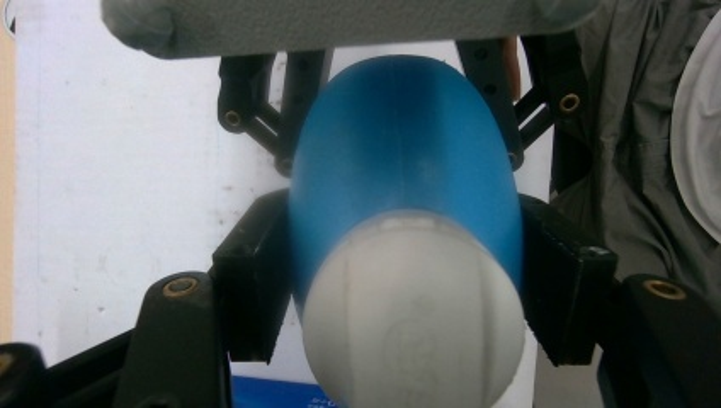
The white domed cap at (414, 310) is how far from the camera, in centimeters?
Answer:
5.8 cm
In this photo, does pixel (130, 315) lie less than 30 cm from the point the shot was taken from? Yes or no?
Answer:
no
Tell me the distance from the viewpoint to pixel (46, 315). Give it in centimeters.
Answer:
35.9 cm
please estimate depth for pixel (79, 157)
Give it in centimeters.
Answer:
35.2 cm
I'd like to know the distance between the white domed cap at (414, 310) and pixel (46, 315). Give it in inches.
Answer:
17.6 in
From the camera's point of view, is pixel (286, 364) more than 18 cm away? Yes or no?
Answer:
yes
